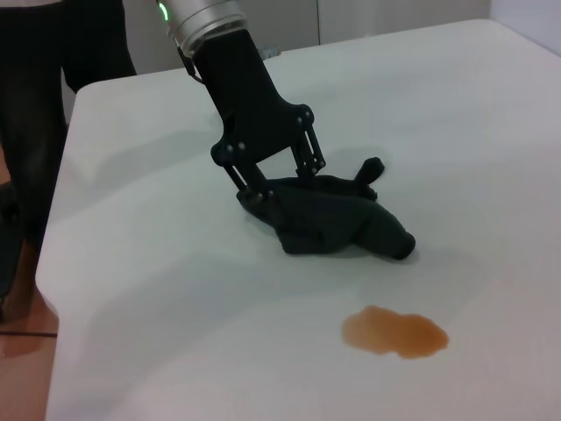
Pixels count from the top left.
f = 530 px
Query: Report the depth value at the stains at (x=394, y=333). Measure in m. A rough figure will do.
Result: It's roughly 0.34 meters from the lens.
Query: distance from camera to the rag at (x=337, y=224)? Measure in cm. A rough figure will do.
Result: 38 centimeters from the camera.
